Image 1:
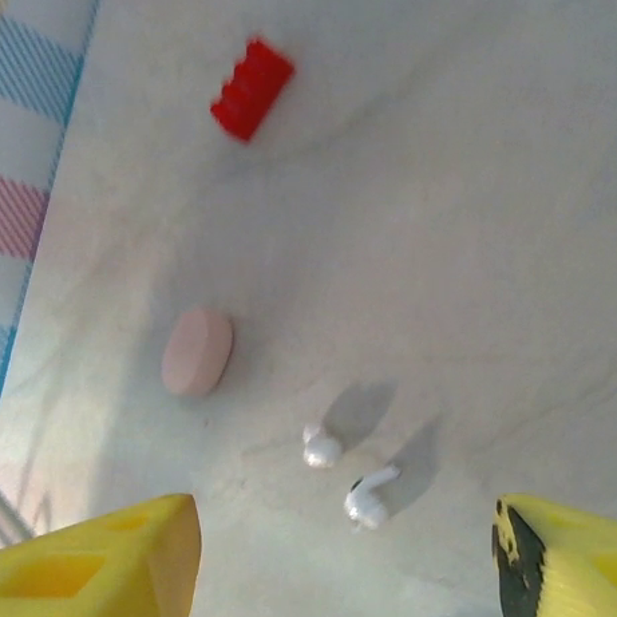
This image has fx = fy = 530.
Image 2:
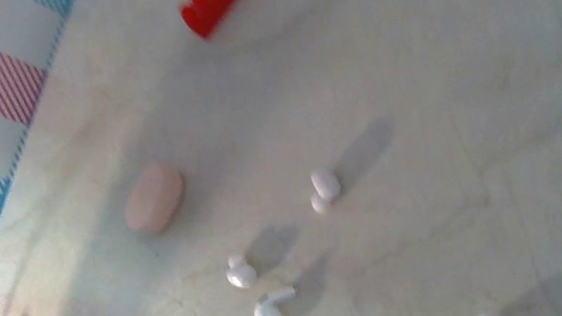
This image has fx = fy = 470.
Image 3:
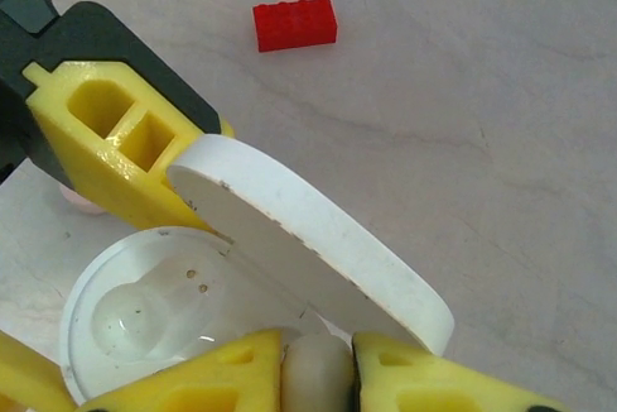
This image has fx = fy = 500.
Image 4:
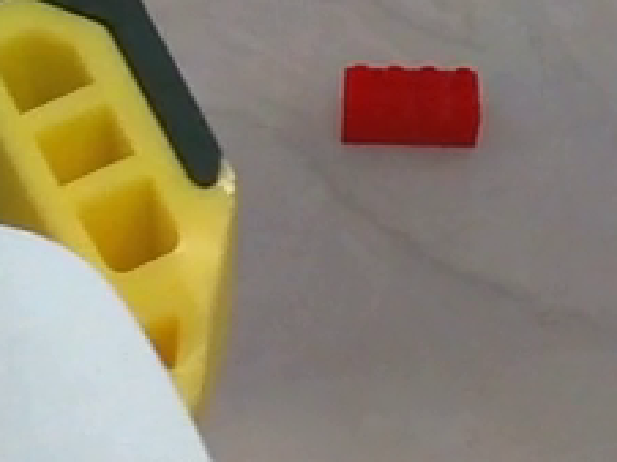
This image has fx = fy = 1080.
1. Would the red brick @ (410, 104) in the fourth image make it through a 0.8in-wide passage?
no
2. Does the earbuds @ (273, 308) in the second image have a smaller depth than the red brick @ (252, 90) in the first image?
yes
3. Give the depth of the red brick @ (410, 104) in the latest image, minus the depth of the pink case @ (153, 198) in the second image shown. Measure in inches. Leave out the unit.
4.5
